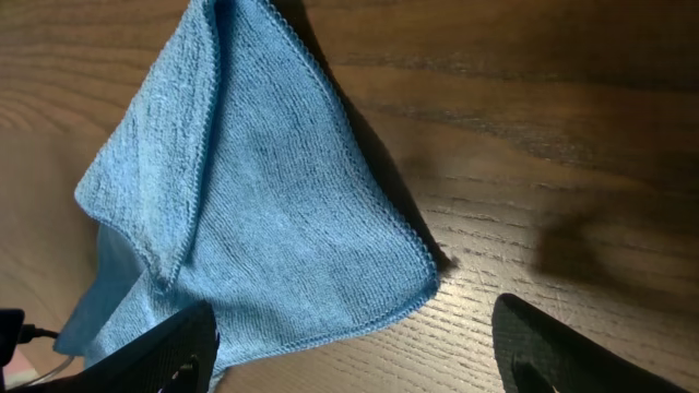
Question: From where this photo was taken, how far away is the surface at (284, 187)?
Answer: 5.7 in

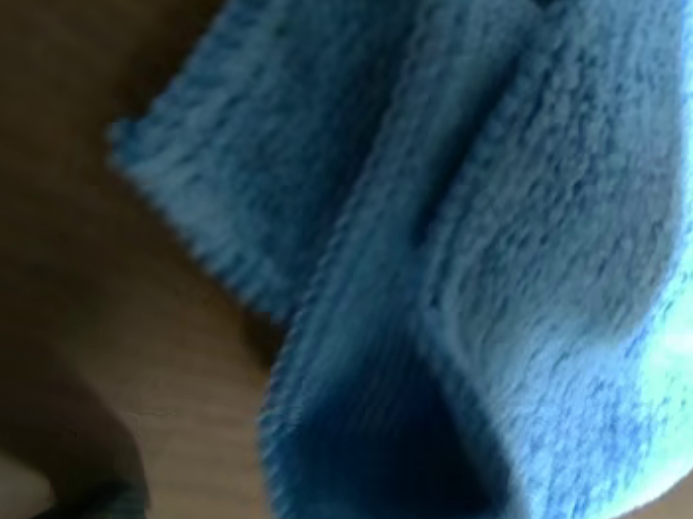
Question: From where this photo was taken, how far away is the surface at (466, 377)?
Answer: 3.2 in

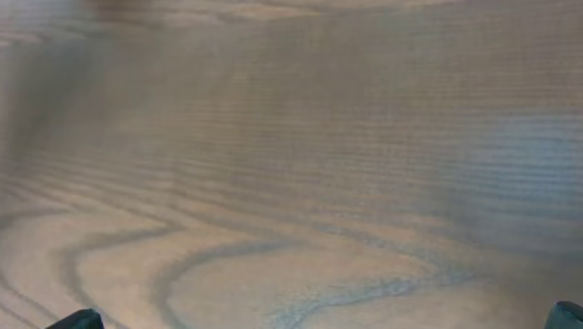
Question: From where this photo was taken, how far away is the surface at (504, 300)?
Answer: 8.2 in

